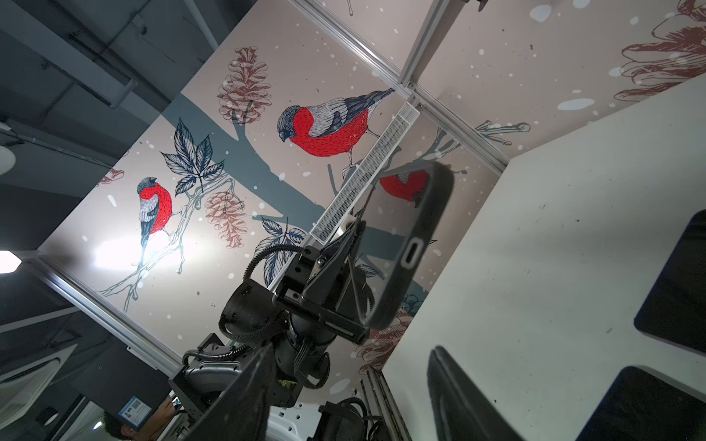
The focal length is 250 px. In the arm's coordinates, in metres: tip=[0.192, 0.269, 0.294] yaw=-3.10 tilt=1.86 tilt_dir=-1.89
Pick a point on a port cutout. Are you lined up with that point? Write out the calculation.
Port cutout: at (414, 252)
Spot straight below the gripper: below the picture
Gap right in the picture ≈ 0.045 m
Gap up in the picture ≈ 0.001 m
Picture right, in the arm's axes = (cos(yaw), sin(yaw)) = (cos(-3.10), sin(-3.10)) = (-0.999, -0.042)
Picture up, in the arm's axes = (-sin(yaw), cos(yaw)) = (0.042, -0.999)
Move = gap right × picture right + gap up × picture up = 0.045 × (-0.999, -0.042) + 0.001 × (0.042, -0.999) = (-0.045, -0.003) m
New position = tip + move = (0.192, 0.269) + (-0.045, -0.003) = (0.147, 0.266) m
Distance to move = √((-0.045)² + (-0.003)²) = 0.045 m
Lined up (within 0.02 m)? 0.045 ≥ 0.02, so no
